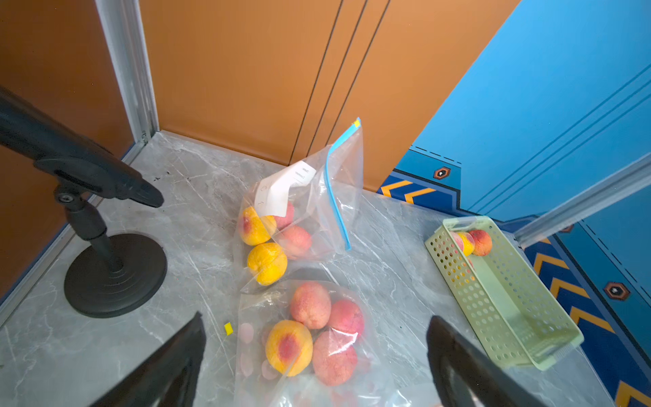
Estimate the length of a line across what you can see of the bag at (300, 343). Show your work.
Physical span ≈ 23.5 cm
Edge pixels: (238, 343), (376, 343)
Span in pixels = 376 − 238 = 138 px
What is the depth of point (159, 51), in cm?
43.2
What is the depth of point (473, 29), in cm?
40.2
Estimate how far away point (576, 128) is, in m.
0.54
